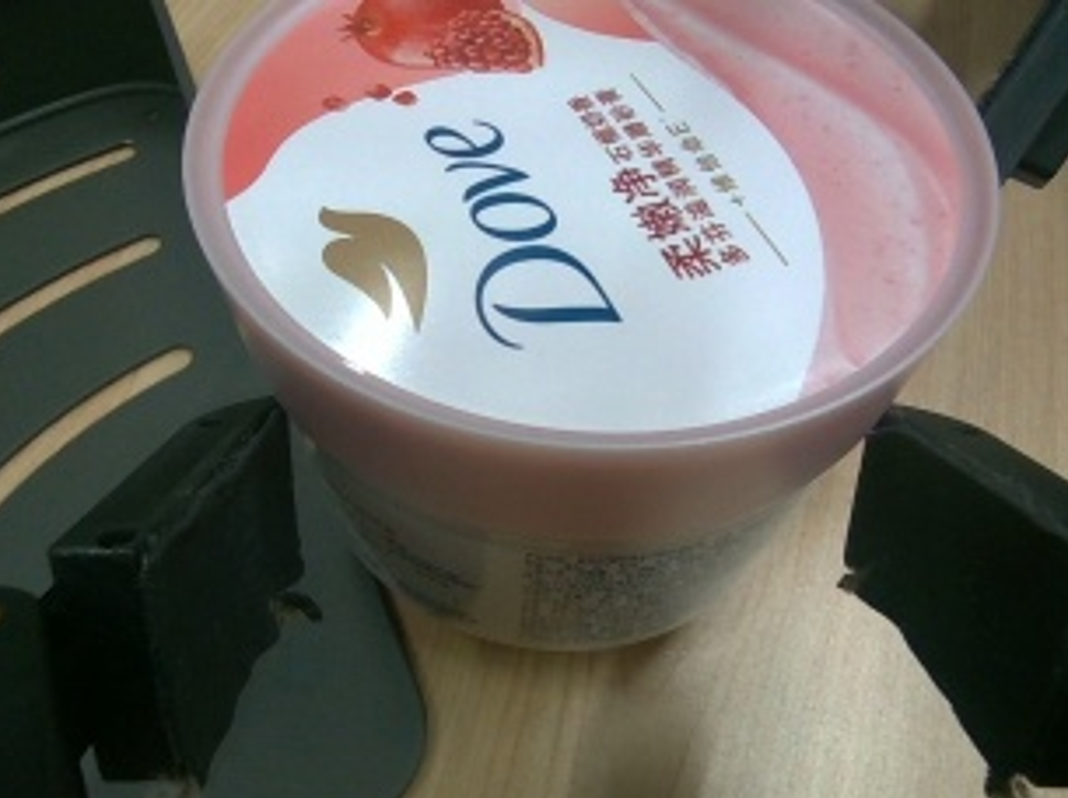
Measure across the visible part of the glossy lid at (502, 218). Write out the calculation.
Real size ≈ 8.0 cm
Endpoints: (197, 215), (991, 223)
Size in the image = √((991 - 197)² + (223 - 215)²) = 794 px
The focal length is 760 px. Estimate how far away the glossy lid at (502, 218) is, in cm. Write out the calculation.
Distance from the camera = focal length × real size / size in the image = 760 × 8.0 / 794 = 7.7 cm
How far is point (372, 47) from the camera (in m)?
0.089
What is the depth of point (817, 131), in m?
0.082
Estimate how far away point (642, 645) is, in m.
0.143
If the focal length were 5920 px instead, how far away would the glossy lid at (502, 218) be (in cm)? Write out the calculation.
Distance from the camera = focal length × real size / size in the image = 5920 × 8.0 / 794 = 59.6 cm
